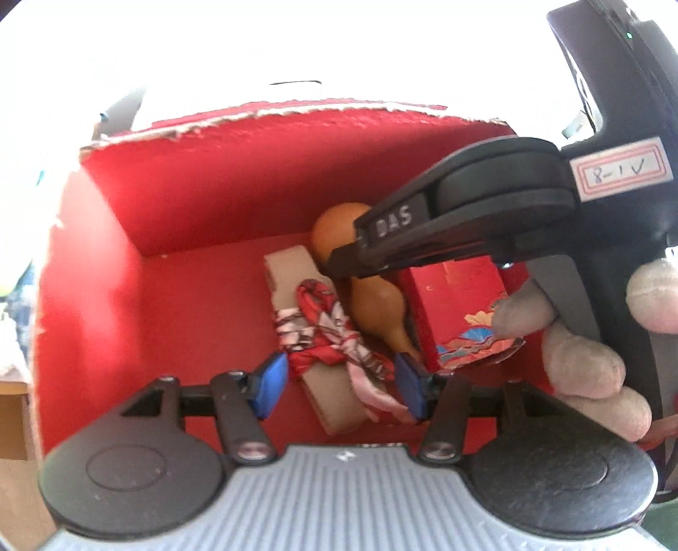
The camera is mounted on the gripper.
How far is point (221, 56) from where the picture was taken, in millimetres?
399 millimetres
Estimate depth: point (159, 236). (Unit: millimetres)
229 millimetres
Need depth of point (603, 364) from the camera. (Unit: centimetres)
9.0 centimetres
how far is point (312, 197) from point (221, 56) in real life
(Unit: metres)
0.394 metres
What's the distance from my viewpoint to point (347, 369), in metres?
0.210 metres
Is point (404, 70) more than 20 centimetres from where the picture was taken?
yes
